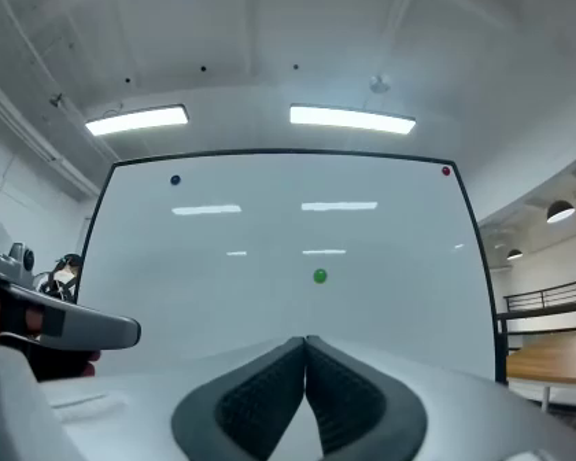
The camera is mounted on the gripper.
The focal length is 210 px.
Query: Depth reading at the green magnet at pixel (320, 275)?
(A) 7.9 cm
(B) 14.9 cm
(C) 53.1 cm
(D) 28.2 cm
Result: C
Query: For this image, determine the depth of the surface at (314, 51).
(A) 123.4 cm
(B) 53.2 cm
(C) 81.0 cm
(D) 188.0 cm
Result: D
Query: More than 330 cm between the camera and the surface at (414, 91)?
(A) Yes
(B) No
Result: B
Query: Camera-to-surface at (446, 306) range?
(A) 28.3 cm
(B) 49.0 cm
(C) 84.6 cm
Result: B
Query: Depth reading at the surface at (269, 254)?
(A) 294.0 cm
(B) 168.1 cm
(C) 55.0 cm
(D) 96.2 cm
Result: C
